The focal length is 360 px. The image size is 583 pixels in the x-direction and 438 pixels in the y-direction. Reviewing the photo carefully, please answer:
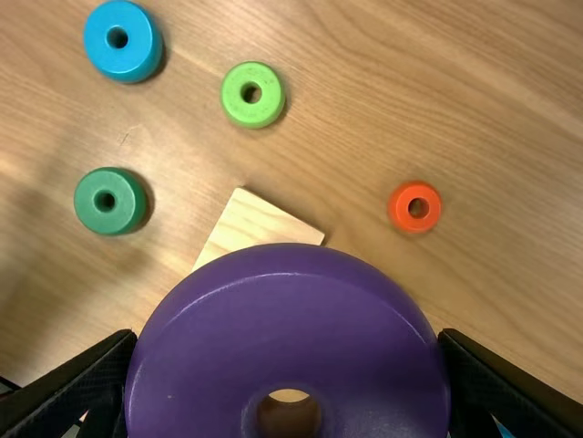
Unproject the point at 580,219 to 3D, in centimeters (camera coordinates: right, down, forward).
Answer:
(25.9, -0.1, 30.7)

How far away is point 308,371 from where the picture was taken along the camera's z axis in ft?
0.243

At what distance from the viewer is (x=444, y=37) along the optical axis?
29.4cm

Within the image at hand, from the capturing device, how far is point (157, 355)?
0.072 metres

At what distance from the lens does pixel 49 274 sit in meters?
0.320

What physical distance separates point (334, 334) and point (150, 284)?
0.281 meters

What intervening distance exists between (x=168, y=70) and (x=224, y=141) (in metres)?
0.077

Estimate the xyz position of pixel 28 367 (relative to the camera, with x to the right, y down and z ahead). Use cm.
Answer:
(-24.2, 13.8, 32.9)

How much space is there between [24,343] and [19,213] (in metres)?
0.122

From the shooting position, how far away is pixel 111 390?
0.081 meters

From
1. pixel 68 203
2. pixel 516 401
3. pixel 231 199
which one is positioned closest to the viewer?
pixel 516 401

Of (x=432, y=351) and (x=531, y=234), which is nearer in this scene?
(x=432, y=351)

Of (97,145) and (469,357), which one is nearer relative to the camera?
(469,357)

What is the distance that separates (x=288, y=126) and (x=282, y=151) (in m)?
0.022

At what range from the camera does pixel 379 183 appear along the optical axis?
30.7cm

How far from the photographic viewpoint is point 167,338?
72 mm

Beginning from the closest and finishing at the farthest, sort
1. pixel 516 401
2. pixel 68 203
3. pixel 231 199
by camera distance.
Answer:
pixel 516 401
pixel 231 199
pixel 68 203

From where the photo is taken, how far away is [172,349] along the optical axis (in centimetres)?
7.2

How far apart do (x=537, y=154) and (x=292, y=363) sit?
32.6cm

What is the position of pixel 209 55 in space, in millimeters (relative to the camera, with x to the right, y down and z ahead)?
(-64, -141, 299)

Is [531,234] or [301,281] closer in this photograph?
[301,281]

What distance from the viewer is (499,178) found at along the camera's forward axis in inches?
11.99

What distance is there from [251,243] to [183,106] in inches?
5.20
